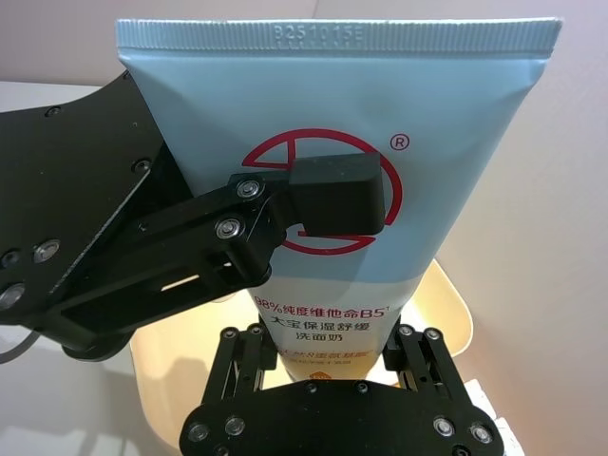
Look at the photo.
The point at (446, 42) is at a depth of 6 centimetres.
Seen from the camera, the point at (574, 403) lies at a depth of 33 centimetres.
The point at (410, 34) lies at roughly 6 centimetres from the camera.
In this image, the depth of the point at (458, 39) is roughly 6 centimetres.
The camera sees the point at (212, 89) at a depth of 7 centimetres.
